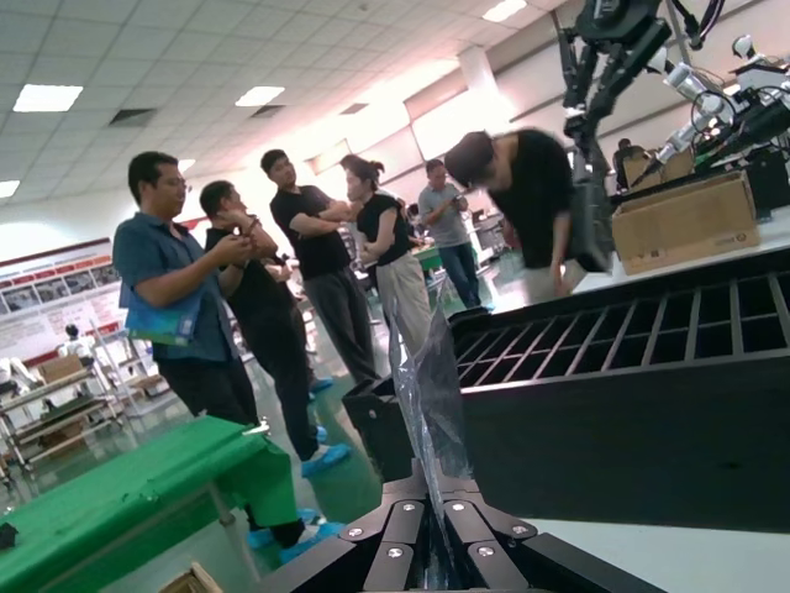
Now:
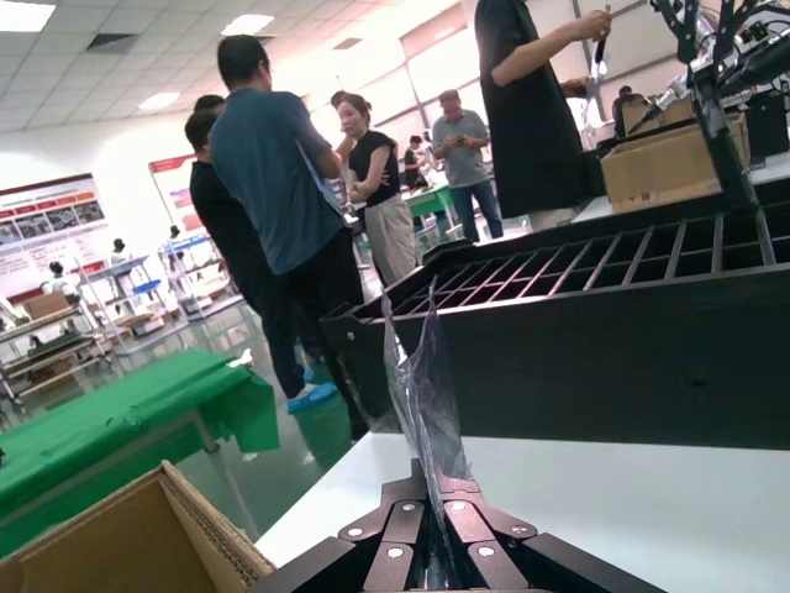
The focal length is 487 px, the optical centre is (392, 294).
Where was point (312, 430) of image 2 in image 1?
[327, 494]
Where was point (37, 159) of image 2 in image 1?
[58, 226]
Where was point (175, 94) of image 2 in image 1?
[191, 160]
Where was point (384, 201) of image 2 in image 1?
[396, 260]
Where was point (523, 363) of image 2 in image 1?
[549, 443]
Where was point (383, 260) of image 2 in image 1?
[397, 316]
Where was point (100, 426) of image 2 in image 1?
[116, 502]
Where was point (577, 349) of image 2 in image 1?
[602, 429]
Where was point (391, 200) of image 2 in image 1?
[403, 258]
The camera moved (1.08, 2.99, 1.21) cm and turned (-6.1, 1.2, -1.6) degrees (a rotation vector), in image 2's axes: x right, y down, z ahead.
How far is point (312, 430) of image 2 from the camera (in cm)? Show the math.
Same point in image 1: (327, 494)
Lens distortion: small
Without the rotation = (327, 494) rotated by (6.1, -1.2, 1.6) degrees = (314, 434)
Disparity in y = 434 - 430 = 4 px, too small to triangulate
Estimated depth ≈ 236.4 cm
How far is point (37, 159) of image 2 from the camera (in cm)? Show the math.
Same point in image 1: (58, 226)
Lens distortion: small
Without the rotation = (58, 226) rotated by (6.1, -1.2, 1.6) degrees = (38, 161)
Disparity in y = 161 - 159 = 2 px, too small to triangulate
Estimated depth ≈ 661.9 cm
